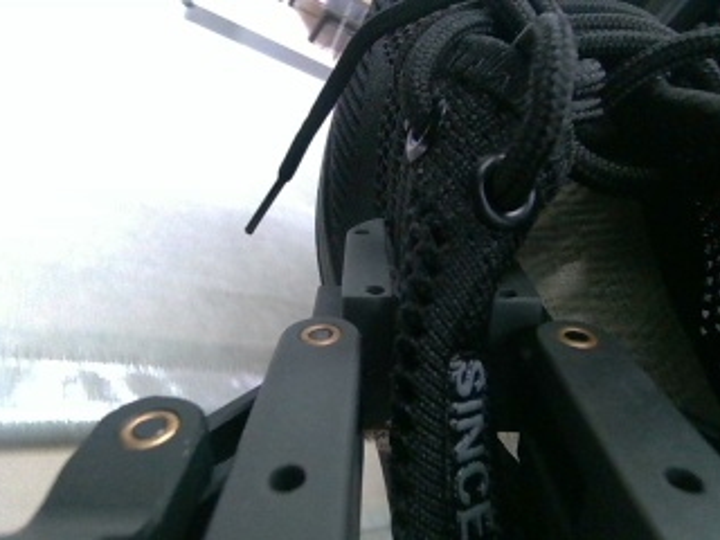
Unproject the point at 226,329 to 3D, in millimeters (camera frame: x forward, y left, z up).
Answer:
(402, 108, -48)

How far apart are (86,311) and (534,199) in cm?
35.4

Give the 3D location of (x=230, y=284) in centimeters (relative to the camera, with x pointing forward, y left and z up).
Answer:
(43.9, 11.3, -1.3)

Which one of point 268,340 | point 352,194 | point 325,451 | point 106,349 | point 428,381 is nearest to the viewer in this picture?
point 325,451

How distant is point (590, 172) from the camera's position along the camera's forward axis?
0.09m

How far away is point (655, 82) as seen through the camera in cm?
8.6

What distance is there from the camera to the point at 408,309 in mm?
78

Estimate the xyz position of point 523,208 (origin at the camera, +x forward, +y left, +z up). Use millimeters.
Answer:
(75, -26, 10)

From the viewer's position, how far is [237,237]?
487mm

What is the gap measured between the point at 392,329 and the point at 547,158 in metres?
0.04

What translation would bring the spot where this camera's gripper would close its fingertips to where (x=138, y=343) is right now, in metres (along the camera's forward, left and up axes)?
(0.245, 0.173, -0.050)

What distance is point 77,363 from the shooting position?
1.064 ft

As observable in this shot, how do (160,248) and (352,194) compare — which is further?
(160,248)

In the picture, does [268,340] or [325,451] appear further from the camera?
[268,340]

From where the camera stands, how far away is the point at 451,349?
75 mm

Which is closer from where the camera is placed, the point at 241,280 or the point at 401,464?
the point at 401,464

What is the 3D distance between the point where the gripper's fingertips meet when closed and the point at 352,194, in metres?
0.04

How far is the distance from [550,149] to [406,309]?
0.03 m

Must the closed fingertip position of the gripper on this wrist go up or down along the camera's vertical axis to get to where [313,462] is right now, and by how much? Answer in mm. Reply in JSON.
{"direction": "down", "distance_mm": 19}

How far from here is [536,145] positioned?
2.76 inches

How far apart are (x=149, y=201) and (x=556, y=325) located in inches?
17.67

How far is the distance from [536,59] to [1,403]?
0.33 meters

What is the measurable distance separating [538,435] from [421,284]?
2.9 centimetres

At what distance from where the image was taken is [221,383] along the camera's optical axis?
0.36 meters

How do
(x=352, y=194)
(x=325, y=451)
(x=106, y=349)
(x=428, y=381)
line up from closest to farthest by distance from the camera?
1. (x=325, y=451)
2. (x=428, y=381)
3. (x=352, y=194)
4. (x=106, y=349)

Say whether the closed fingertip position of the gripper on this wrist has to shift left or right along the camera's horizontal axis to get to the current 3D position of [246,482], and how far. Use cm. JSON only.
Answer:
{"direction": "left", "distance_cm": 2.8}

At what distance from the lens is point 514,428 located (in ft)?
0.26
